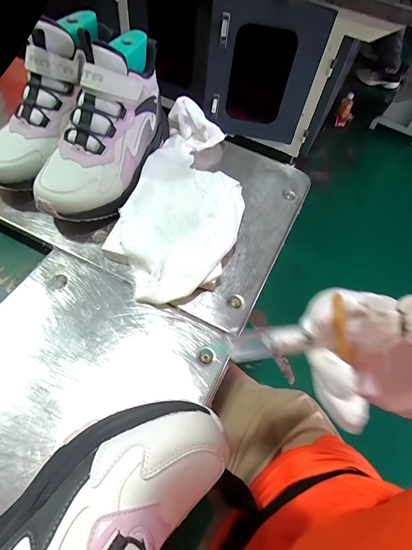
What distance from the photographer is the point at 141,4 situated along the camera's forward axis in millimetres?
1363

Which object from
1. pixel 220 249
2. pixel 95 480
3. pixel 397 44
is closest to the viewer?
pixel 95 480

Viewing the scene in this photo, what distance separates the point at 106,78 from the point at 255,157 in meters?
0.240

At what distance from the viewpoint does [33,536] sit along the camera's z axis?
0.174 metres

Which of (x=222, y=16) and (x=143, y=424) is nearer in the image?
(x=143, y=424)

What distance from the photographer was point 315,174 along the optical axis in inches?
65.57

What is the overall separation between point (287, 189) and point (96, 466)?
0.412m

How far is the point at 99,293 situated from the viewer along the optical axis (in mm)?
363

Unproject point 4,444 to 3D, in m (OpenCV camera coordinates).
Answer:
(-0.170, 0.143, 0.281)

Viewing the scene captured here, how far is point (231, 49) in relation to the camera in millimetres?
1255

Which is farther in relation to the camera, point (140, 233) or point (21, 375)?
point (140, 233)

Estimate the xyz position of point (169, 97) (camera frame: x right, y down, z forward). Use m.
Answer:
(-0.191, -0.925, 1.734)

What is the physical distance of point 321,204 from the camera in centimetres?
161.6

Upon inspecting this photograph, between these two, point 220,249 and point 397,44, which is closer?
point 220,249

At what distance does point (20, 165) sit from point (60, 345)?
0.218 meters

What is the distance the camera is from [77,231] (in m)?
0.401

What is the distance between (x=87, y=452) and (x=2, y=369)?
0.162 meters

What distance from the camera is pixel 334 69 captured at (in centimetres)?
131.1

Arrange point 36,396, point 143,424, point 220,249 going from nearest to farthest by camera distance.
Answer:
point 143,424 < point 36,396 < point 220,249

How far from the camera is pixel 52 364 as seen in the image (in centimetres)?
31.8

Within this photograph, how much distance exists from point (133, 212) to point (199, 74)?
1283mm

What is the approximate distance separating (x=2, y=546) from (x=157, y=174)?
1.241ft

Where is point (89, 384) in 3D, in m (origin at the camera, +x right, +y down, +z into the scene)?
(-0.110, 0.103, 0.314)
